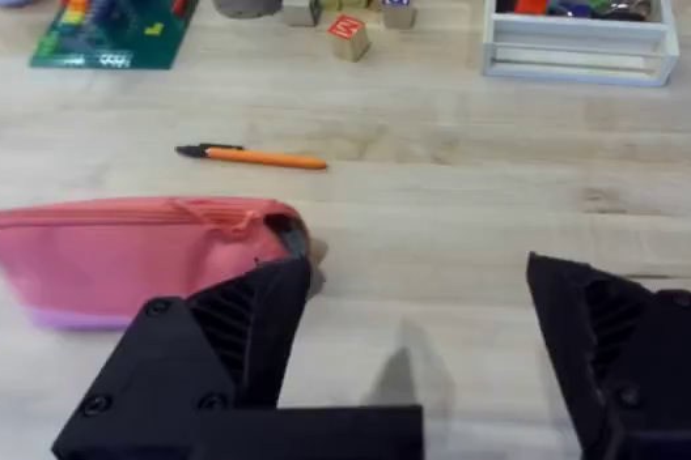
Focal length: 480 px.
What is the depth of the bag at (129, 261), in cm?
34.5
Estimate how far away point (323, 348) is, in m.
0.37
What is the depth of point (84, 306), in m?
0.35
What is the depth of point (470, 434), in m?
0.34
